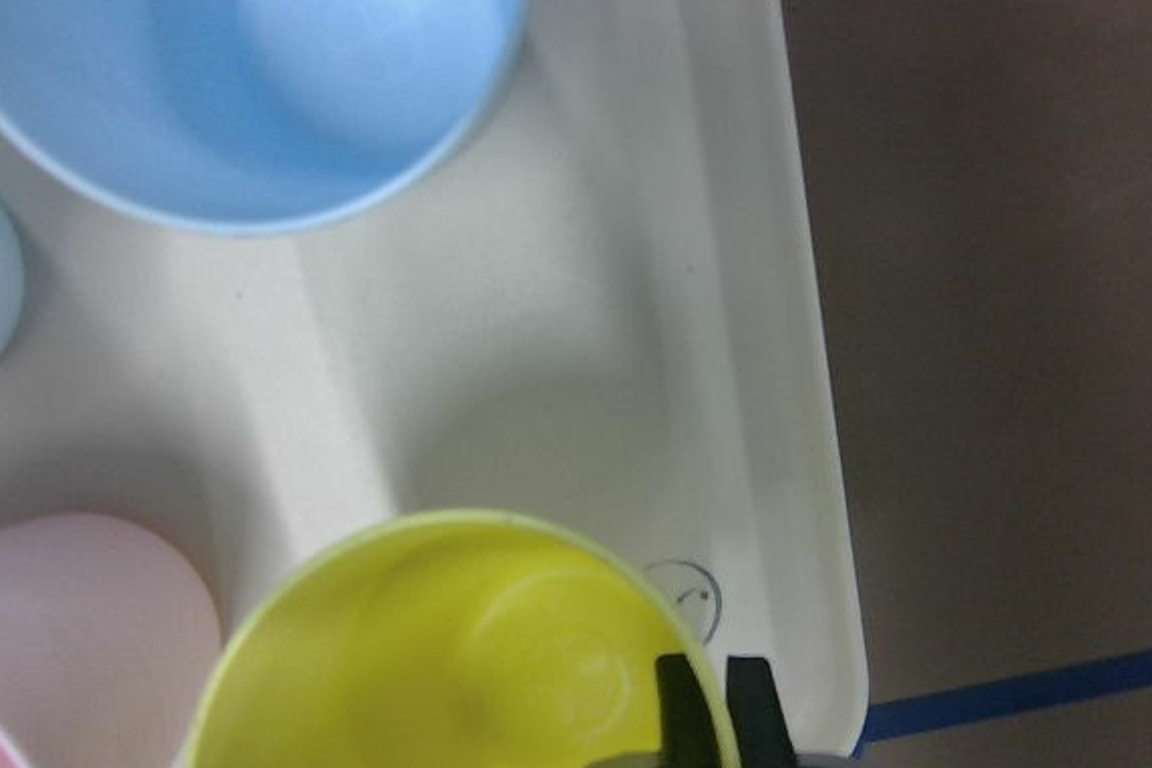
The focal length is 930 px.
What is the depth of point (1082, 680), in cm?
22.7
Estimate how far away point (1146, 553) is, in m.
0.222
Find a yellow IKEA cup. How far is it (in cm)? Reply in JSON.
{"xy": [459, 656], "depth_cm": 19.8}
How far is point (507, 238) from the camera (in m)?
0.199
